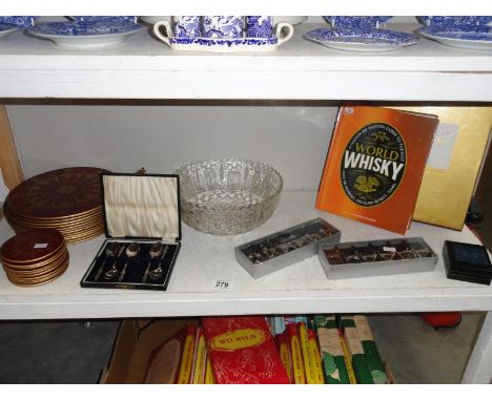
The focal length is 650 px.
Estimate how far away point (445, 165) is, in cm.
144.4
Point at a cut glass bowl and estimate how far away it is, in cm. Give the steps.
Pixel: (228, 195)
Endpoints: (181, 198), (281, 191)
Size in pixels = sqrt((281 - 181)**2 + (198 - 191)**2) = 100 px
Physical size ~ 24.2 cm
Depth = focal length * physical size / size in pixels = 650 * 24.2 / 100 = 157.3 cm
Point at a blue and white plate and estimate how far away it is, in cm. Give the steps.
Pixel: (84, 34)
Endpoints: (29, 33), (141, 28)
Size in pixels = sqrt((141 - 29)**2 + (33 - 28)**2) = 112 px
Physical size ~ 20.3 cm
Depth = focal length * physical size / size in pixels = 650 * 20.3 / 112 = 117.8 cm
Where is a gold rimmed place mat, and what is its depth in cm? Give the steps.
Pixel: (57, 194)
Endpoints: (5, 205), (100, 185)
Size in pixels = sqrt((100 - 5)**2 + (205 - 185)**2) = 97 px
Physical size ~ 21.5 cm
Depth = focal length * physical size / size in pixels = 650 * 21.5 / 97 = 144.1 cm
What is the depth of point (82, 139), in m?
1.56
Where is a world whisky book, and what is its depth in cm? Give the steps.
Pixel: (376, 165)
Endpoints: (354, 219), (398, 110)
Size in pixels = sqrt((398 - 354)**2 + (219 - 110)**2) = 118 px
Physical size ~ 26.3 cm
Depth = focal length * physical size / size in pixels = 650 * 26.3 / 118 = 144.9 cm
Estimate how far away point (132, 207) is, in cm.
141.2
